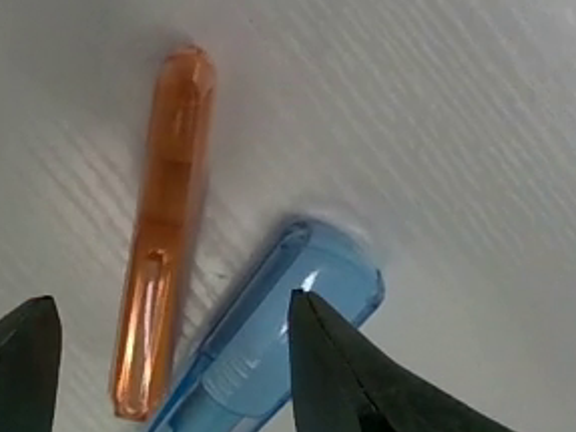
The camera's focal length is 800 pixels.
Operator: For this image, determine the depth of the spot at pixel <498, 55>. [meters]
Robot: 0.167
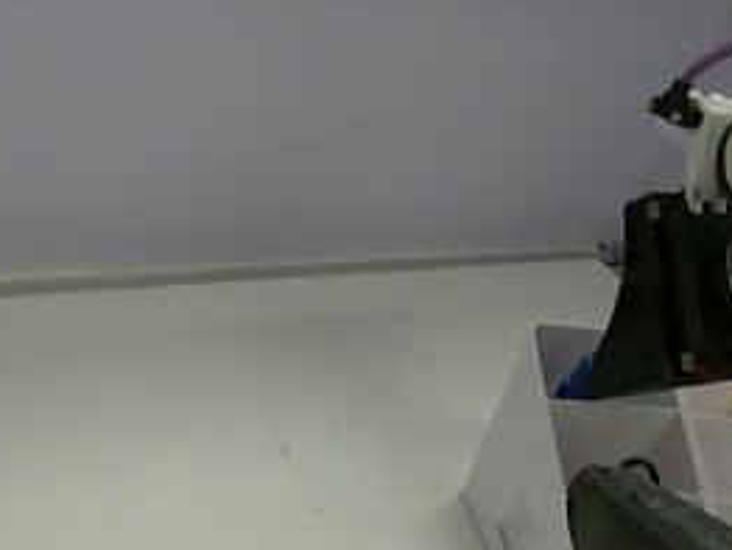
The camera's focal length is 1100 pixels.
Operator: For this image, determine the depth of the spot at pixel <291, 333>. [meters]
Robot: 0.816
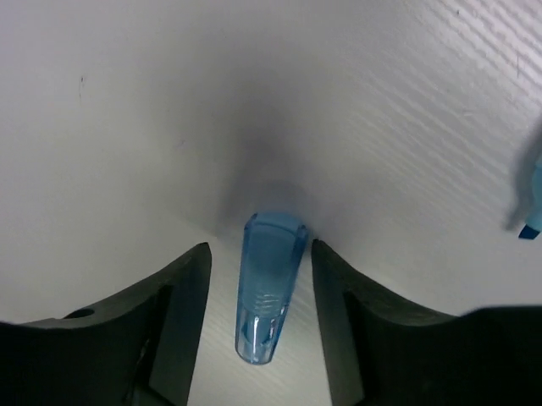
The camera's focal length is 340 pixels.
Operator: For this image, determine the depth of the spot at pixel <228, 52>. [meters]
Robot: 0.125
